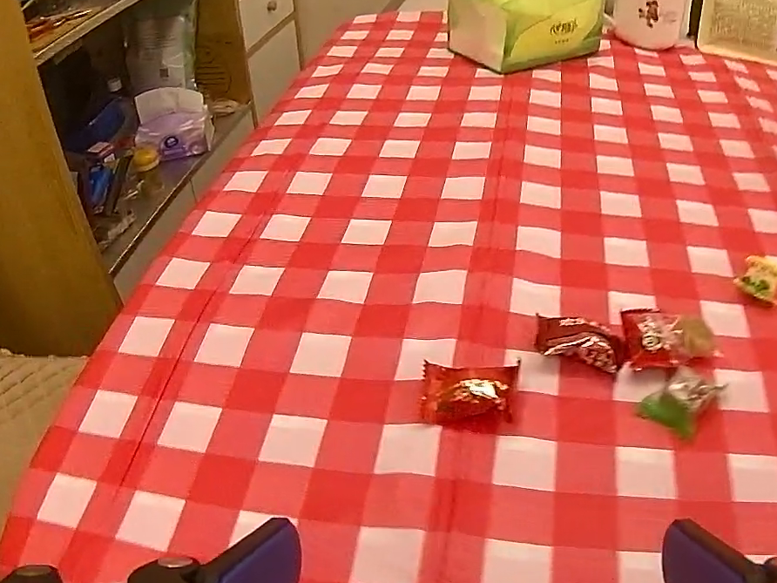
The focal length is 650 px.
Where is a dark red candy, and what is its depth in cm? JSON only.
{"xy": [577, 343], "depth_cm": 32.9}
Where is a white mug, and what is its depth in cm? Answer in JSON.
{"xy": [649, 8], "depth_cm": 63.1}
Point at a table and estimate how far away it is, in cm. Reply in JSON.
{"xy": [414, 185], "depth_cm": 45.4}
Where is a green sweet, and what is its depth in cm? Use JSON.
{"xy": [681, 400], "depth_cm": 30.7}
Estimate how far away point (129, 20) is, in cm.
106.8
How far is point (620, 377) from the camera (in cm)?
33.4
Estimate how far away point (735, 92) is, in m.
0.60
